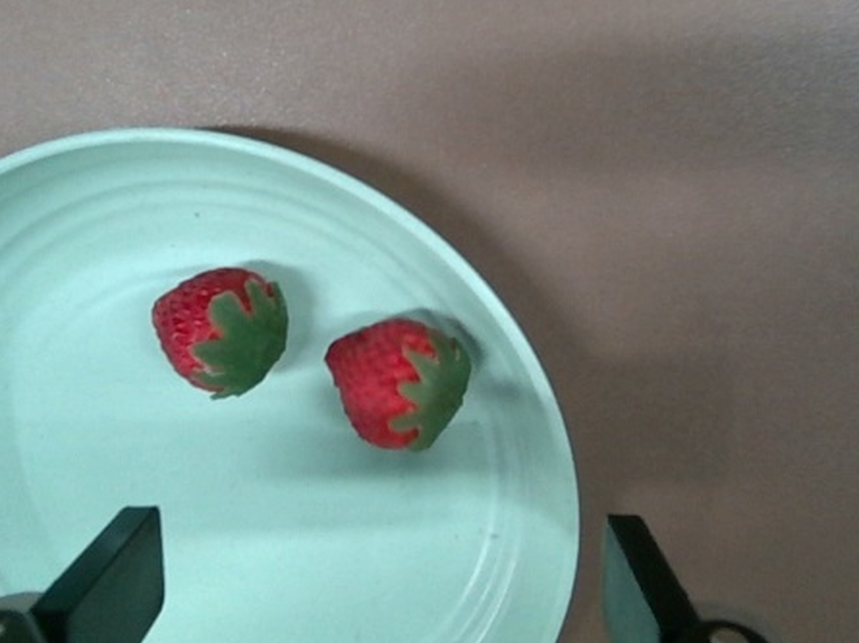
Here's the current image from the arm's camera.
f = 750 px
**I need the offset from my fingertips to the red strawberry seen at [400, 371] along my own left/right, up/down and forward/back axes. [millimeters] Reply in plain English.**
That's 3 mm right, 38 mm up and 15 mm forward.

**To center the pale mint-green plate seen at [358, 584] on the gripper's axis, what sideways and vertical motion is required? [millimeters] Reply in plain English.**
The in-plane displacement from the gripper axis to the pale mint-green plate seen at [358, 584] amounts to 11 mm left and 32 mm down.

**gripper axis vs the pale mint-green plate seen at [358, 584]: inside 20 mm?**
No.

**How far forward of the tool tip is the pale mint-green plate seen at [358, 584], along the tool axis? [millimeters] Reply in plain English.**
Close to 48 mm.

